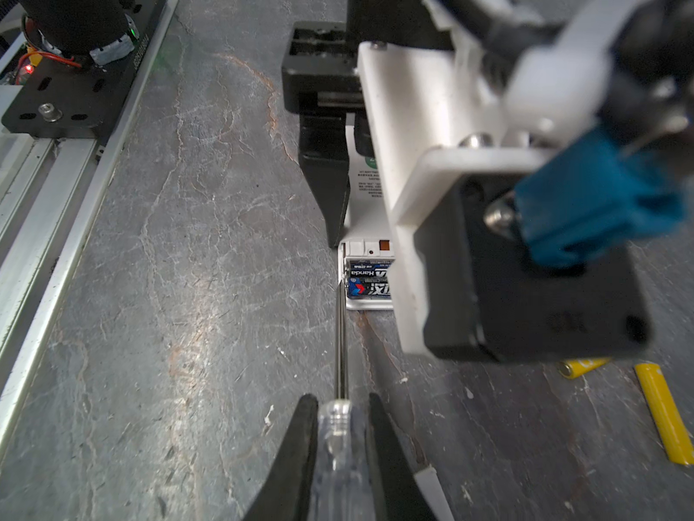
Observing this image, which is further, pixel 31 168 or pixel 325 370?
pixel 31 168

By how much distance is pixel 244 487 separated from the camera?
0.133 meters

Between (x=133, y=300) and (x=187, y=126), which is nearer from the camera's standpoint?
(x=133, y=300)

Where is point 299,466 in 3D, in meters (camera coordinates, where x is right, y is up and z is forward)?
(-0.010, -0.042, 0.065)

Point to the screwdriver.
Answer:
(339, 344)

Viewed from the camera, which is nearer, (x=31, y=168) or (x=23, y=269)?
(x=23, y=269)

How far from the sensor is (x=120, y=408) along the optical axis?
0.142 meters

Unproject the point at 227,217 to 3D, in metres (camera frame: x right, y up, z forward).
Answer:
(-0.079, 0.027, 0.191)

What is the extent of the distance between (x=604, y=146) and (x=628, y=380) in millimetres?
196

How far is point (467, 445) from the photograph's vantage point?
0.485 feet

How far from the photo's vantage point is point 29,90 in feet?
0.700

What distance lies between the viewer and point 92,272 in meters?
0.168

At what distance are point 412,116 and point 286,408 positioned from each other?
0.135m

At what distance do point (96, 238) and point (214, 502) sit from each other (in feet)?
0.510

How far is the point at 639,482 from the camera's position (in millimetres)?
148

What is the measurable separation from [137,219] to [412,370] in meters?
0.190

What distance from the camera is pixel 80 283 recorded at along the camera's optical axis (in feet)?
0.541

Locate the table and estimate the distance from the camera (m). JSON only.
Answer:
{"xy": [203, 316], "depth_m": 0.163}

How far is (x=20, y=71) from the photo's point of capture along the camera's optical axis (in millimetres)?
239
